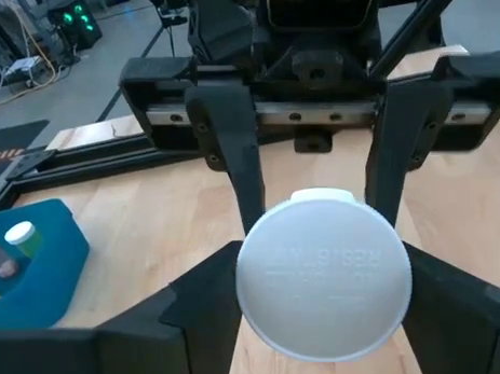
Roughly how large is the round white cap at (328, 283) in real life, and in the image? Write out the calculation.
Physical span: about 4.3 cm
Endpoints: (261, 216), (386, 341)
Apparent span = sqrt((386 - 261)^2 + (341 - 216)^2) = 177 px
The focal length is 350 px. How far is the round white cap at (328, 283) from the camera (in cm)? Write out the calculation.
Depth = focal length * physical span / apparent span = 350 * 4.3 / 177 = 8.5 cm
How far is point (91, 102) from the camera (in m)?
2.903
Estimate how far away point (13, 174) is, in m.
0.530
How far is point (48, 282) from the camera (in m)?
0.326
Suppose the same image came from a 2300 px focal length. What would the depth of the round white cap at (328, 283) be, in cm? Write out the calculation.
Depth = focal length * physical span / apparent span = 2300 * 4.3 / 177 = 55.9 cm
